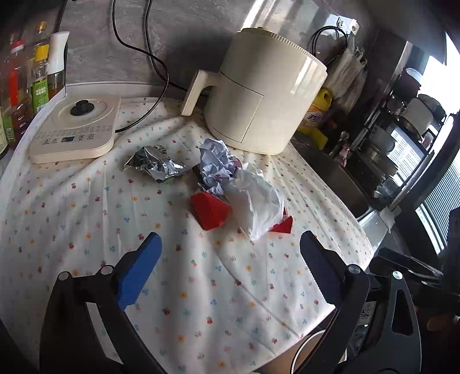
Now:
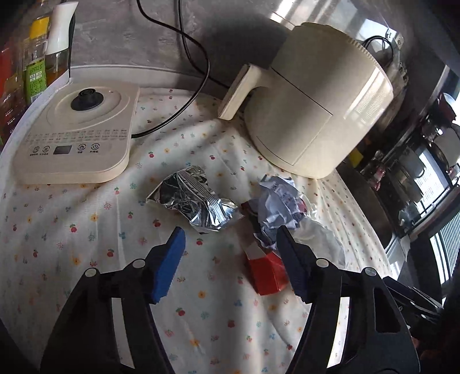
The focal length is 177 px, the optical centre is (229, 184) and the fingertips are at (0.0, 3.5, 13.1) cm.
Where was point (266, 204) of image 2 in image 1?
[202, 159]
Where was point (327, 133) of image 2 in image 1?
[264, 112]
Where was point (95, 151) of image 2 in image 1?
[91, 138]
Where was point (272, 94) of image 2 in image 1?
[219, 90]
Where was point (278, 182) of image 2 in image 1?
[213, 144]
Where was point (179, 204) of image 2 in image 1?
[145, 166]
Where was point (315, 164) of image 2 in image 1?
[264, 142]
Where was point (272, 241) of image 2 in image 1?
[210, 186]
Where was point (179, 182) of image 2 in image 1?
[145, 152]
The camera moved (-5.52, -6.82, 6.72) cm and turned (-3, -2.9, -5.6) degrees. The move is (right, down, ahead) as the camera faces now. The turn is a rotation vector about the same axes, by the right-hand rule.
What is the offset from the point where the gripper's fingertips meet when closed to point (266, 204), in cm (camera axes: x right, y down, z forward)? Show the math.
Same point in image 1: (202, 159)
Lens distortion: small
Corrected for the turn = (202, 159) rotated by (3, 2.9, 5.6) degrees = (214, 148)
Disparity in y = 148 - 204 = -56 px
Pixels from centre = 148 - 184 = -36 px
Depth = (focal length * move down - pixels from centre * move ahead) / disparity = (177 * (-6.82) - (-36) * 6.72) / (-56) = (-1207.14 - (-241.92)) / (-56) = -965.22 / (-56) = 17.2 cm
Right of the camera = (x - centre x) * depth / focal length = (266 - 229) * 17.2 / 177 = 3.6 cm
Down from the camera = (y - centre y) * depth / focal length = (204 - 184) * 17.2 / 177 = 1.9 cm
From the fingertips = (right, down, depth) - fingertips = (3.6, 1.9, 17.2) - (0.0, 3.5, 13.1) = (3.6, -1.6, 4.1) cm
Between the fingers? no
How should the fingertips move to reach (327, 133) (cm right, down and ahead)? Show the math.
Same point in image 1: (264, 112)
Lens distortion: too large to triangulate
Estimated depth ~ 23.3 cm
Right of the camera ~ 14.9 cm
Down from the camera ~ -7.8 cm
From the fingertips = (right, down, depth) - fingertips = (14.9, -7.8, 23.3) - (0.0, 3.5, 13.1) = (14.9, -11.3, 10.2) cm
Between the fingers? no
